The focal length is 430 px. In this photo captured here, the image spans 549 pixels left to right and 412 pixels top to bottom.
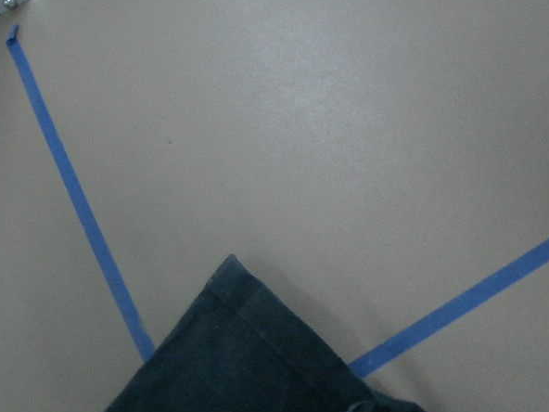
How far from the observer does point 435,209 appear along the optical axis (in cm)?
25.9

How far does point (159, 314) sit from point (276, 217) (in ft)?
0.309

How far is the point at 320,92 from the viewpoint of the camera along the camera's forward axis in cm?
29.4

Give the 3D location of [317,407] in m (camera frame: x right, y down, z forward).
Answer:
(0.023, 0.110, 0.234)

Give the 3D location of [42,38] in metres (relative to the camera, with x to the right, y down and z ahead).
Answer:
(-0.189, -0.136, 0.346)

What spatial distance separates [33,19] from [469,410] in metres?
0.420

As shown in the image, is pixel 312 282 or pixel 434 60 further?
pixel 434 60

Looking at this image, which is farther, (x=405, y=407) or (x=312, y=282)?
(x=312, y=282)

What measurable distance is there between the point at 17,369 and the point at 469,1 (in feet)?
1.267

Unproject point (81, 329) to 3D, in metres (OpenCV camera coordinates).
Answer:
(-0.122, 0.078, 0.270)

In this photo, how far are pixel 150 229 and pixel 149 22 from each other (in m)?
0.168

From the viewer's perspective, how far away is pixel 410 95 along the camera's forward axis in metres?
0.283

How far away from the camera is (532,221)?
0.813ft

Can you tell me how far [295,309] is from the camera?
0.254 meters

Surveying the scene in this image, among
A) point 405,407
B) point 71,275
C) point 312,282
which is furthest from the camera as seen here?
point 71,275

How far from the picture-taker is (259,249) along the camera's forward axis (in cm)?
26.8

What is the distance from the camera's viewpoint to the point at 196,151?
11.60 inches

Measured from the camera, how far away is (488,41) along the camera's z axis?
0.937 feet

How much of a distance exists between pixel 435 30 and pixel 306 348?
22.8 centimetres

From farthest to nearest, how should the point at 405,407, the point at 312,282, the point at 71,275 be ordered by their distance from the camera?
the point at 71,275 → the point at 312,282 → the point at 405,407

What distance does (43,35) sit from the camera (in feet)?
1.137

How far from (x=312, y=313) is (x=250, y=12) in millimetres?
224

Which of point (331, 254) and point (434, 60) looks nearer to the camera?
point (331, 254)
